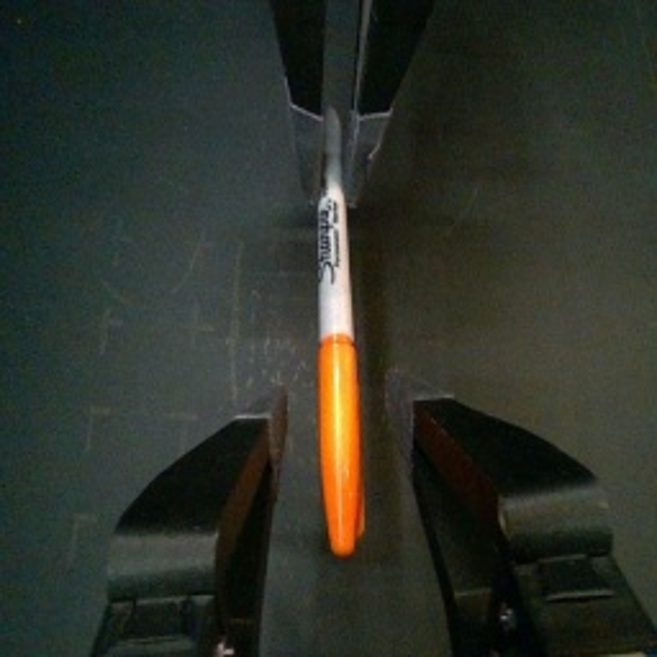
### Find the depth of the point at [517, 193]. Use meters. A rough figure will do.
Approximately 0.25 meters

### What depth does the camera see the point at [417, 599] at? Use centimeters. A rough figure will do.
Approximately 19 centimeters

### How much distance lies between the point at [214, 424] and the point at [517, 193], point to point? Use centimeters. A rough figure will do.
Approximately 21 centimeters

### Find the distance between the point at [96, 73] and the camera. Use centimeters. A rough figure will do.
Approximately 26 centimeters

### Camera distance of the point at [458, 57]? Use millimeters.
Approximately 269 millimeters

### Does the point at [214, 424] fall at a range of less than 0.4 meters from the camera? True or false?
True

